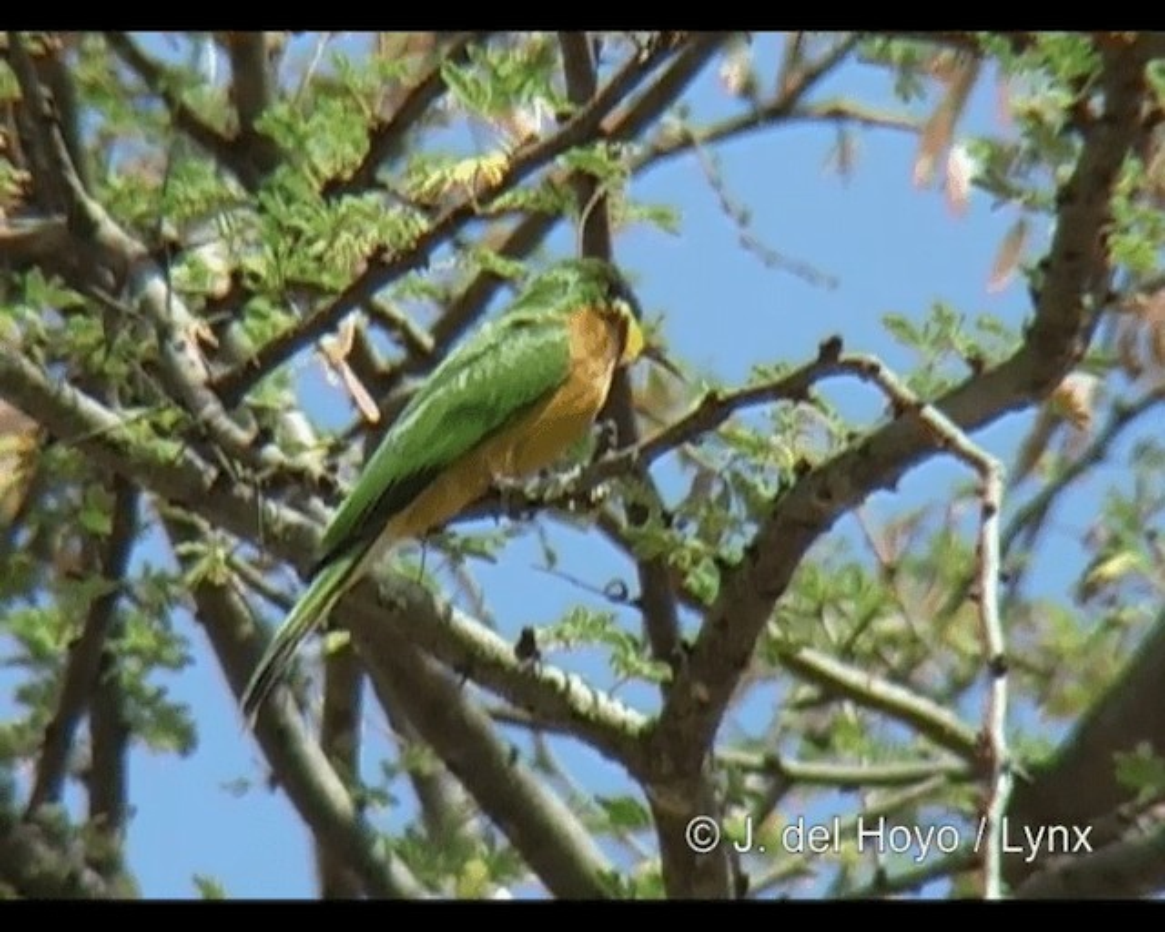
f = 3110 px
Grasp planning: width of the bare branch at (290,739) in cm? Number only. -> 1.4
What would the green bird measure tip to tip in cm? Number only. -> 16.1
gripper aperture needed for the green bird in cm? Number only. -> 3.8
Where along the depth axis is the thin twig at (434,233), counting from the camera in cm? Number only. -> 79.9
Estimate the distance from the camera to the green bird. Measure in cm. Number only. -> 86.1
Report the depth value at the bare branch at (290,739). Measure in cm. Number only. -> 90.7
